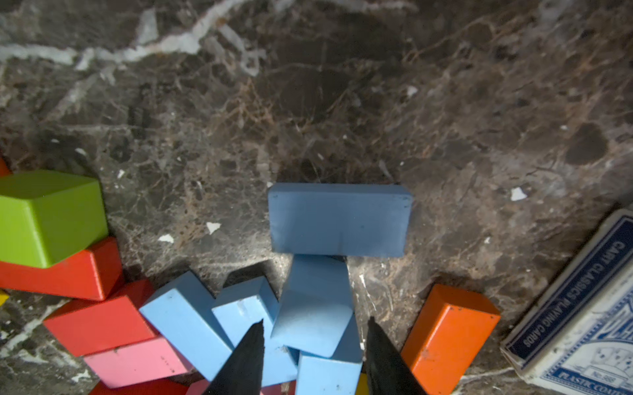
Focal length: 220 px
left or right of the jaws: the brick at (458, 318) right
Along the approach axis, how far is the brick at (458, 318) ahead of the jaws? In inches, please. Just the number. 0.5
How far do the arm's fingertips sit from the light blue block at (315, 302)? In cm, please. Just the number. 1.2
